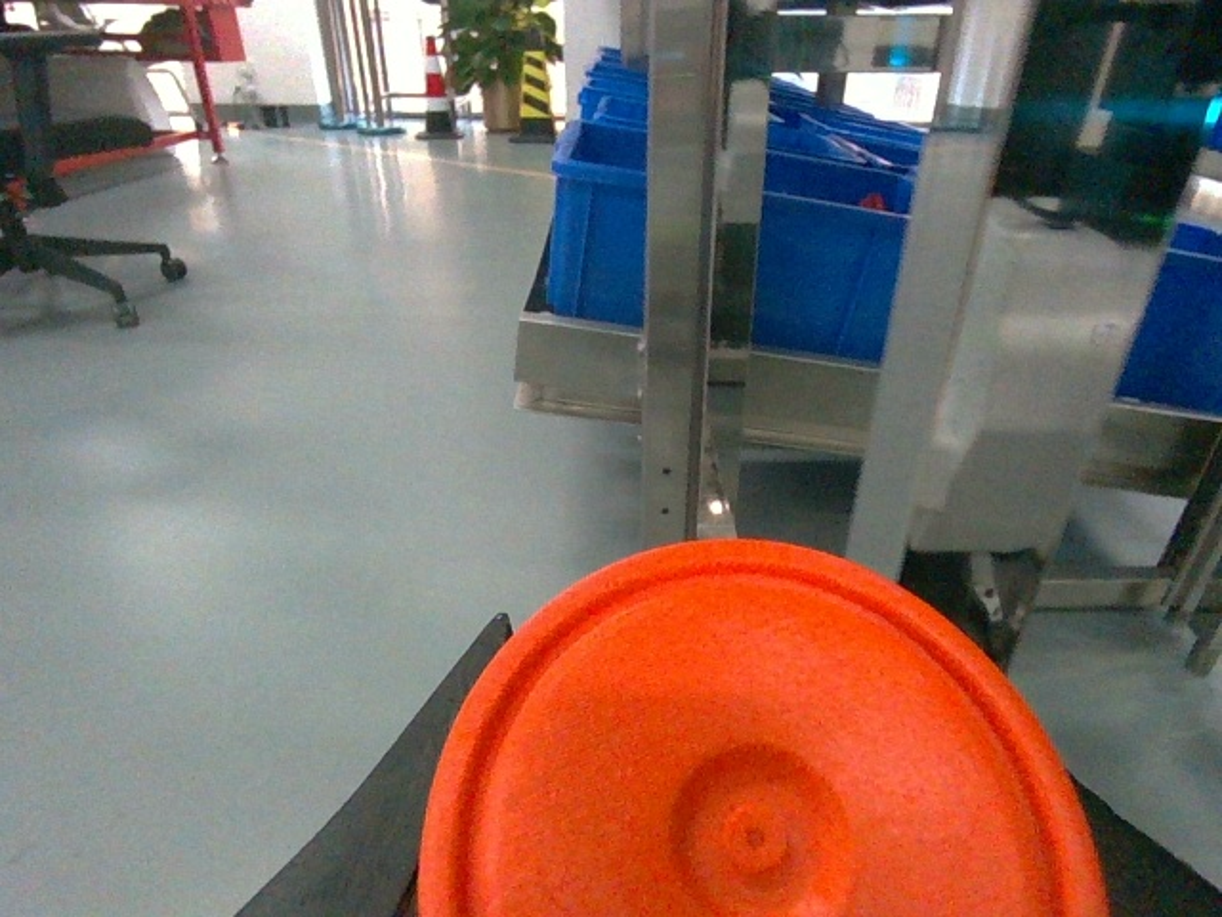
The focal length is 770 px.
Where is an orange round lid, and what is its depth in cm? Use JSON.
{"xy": [736, 726], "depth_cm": 6.4}
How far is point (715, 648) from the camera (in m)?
0.07
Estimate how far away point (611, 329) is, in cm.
79.9
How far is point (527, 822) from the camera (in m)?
0.06
